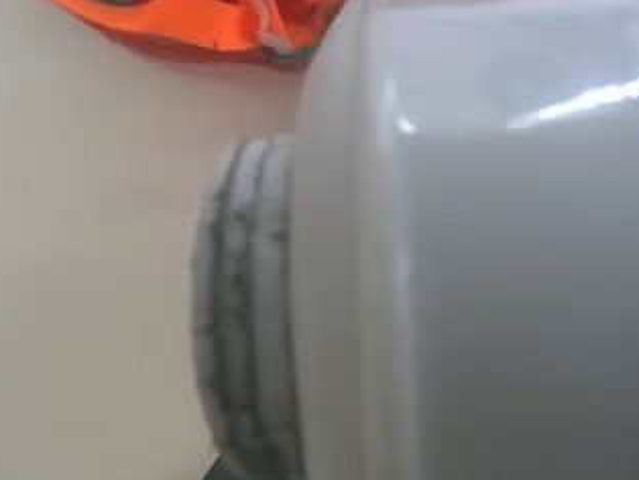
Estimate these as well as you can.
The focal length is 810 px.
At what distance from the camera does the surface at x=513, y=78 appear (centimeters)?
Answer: 6.2 centimeters
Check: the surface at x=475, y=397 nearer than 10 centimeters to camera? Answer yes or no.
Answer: yes
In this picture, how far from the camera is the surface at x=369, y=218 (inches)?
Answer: 2.5 inches
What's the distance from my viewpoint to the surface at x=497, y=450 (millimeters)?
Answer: 58 millimeters
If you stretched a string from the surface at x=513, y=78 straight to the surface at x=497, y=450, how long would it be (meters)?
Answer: 0.028 meters
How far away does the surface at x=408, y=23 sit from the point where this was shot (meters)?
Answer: 0.067 meters
